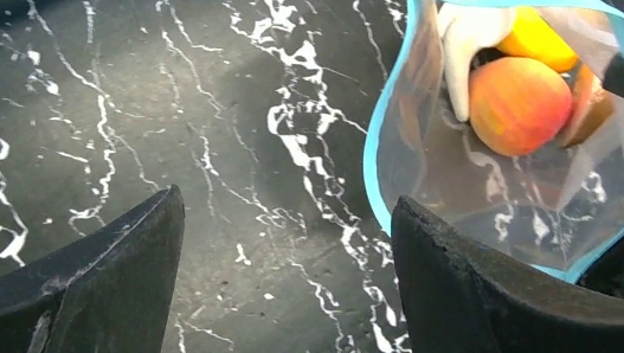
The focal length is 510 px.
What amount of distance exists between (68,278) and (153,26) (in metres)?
0.283

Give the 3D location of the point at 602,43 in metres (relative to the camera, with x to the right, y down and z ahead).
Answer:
(0.120, -0.056, 0.213)

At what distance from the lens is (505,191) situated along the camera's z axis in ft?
1.451

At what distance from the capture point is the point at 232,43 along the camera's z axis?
353mm

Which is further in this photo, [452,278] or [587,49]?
[587,49]

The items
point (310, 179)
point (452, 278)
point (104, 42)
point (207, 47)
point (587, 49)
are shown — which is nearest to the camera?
point (452, 278)

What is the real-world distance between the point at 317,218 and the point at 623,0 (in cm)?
39.4

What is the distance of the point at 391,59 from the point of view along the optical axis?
40.3 cm

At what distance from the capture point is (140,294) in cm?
11.0

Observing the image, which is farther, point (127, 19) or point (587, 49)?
point (127, 19)

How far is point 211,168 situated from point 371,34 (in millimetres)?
164

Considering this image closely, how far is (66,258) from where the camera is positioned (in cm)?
9.4

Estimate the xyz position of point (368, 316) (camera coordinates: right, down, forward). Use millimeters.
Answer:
(42, 103, 390)

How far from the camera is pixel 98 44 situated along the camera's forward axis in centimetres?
31.8

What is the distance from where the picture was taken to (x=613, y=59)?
0.213m

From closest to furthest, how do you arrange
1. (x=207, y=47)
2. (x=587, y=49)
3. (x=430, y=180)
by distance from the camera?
(x=587, y=49), (x=207, y=47), (x=430, y=180)

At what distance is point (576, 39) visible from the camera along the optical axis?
0.710 ft

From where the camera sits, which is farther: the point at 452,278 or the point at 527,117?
the point at 527,117

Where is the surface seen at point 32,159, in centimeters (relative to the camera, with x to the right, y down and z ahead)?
(-17.0, -1.0, 30.3)

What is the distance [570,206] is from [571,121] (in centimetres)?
11.1

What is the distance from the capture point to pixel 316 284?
14.72 inches

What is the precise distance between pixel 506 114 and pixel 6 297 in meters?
0.362

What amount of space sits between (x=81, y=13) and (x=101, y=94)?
0.053 m
